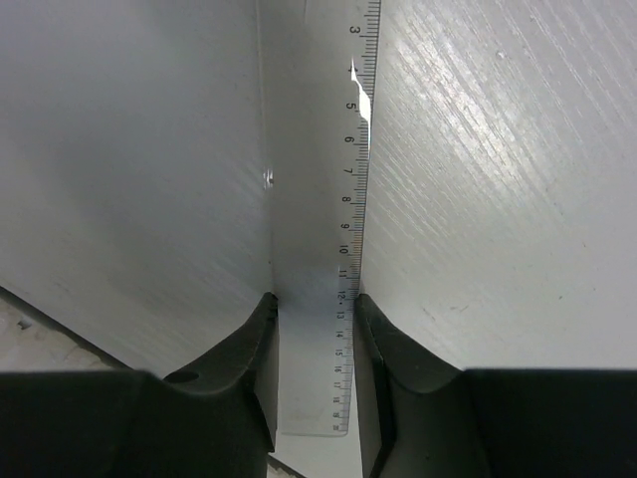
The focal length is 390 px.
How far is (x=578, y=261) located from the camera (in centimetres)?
13.7

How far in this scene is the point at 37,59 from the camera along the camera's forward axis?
0.363 feet

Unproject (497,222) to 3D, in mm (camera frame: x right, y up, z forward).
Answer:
(58, 6, 131)

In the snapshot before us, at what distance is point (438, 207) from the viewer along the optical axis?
0.129 m

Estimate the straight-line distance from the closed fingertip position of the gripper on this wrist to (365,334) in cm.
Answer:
4.9

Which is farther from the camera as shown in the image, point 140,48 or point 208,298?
point 208,298

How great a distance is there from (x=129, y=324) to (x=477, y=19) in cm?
16.2

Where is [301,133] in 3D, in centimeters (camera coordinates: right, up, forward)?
(-0.7, 3.3, 11.9)

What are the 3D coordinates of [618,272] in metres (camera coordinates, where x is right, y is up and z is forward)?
(0.106, -0.011, 0.138)

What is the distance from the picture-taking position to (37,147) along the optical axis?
0.124 metres

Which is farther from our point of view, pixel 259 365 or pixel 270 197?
pixel 270 197

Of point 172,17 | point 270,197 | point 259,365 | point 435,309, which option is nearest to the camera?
point 259,365

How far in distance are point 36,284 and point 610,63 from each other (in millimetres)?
207

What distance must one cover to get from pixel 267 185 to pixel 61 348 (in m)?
0.116

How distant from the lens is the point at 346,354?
0.163 meters

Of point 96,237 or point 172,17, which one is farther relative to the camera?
point 96,237

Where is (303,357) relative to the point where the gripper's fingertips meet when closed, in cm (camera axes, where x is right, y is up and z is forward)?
(-0.6, -2.5, 1.6)

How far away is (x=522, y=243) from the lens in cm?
13.4

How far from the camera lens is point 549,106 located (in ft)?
0.367

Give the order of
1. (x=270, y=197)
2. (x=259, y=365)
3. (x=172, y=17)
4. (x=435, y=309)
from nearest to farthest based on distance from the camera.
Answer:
(x=259, y=365), (x=172, y=17), (x=270, y=197), (x=435, y=309)

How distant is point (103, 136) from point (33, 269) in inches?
2.59

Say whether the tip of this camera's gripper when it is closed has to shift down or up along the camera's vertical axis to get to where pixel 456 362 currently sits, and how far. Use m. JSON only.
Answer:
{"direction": "down", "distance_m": 0.028}

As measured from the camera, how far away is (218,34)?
106mm

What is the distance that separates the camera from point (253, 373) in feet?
0.252

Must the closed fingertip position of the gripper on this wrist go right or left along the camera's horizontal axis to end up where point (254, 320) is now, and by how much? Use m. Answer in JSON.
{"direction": "left", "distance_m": 0.018}

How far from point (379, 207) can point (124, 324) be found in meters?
0.114
